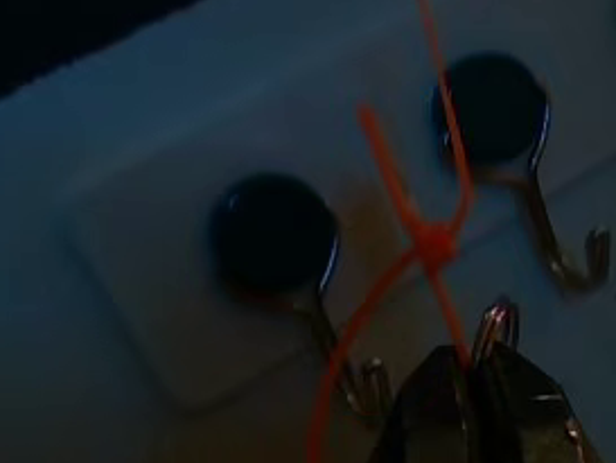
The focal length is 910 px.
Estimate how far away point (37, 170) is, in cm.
13.2
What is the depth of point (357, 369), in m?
0.147
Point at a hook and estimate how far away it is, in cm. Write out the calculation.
Pixel: (499, 102)
Edges: (475, 55), (580, 293)
Apparent size = sqrt((580 - 475)**2 + (293 - 55)**2) = 260 px
Physical size ~ 4.6 cm
Depth = focal length * physical size / apparent size = 910 * 4.6 / 260 = 16.1 cm
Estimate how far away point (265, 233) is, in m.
0.139
